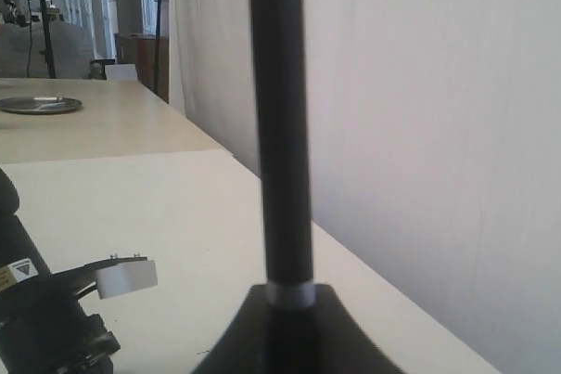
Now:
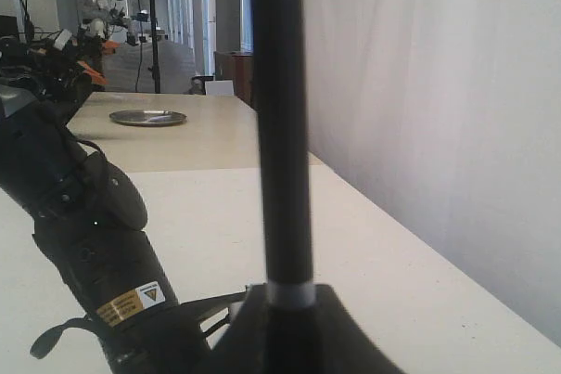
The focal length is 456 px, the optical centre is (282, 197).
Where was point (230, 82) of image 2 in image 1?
[132, 66]
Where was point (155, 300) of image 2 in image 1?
[28, 274]
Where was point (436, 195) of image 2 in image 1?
[318, 173]
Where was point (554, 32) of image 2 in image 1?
[396, 30]
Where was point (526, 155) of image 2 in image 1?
[381, 135]
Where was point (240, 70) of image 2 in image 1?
[143, 53]
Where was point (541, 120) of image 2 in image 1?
[389, 105]
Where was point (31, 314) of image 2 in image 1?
out of view
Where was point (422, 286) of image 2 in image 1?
hidden
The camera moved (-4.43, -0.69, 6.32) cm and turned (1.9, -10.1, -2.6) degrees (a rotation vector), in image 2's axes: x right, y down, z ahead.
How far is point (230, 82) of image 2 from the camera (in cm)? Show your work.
Match in image 1: (132, 66)
Lens distortion: small
Corrected for the turn = (132, 66) rotated by (-1.9, 10.1, 2.6) degrees = (223, 82)
Disparity in x = 223 - 230 = -7 px, too small to triangulate
Depth ~ 293.3 cm
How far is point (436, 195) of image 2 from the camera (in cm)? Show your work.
Match in image 1: (318, 173)
Lens distortion: small
Corrected for the turn = (318, 173) rotated by (-1.9, 10.1, 2.6) degrees = (402, 191)
Disparity in x = 402 - 436 = -34 px
Pixels from centre = 402 - 282 = 120 px
Depth = (focal length * move right - pixels from centre * move ahead) / disparity = (456 * (-4.43) - 120 * 6.32) / (-34) = (-2020.08 - 758.4) / (-34) = -2778.48 / (-34) = 81.7 cm
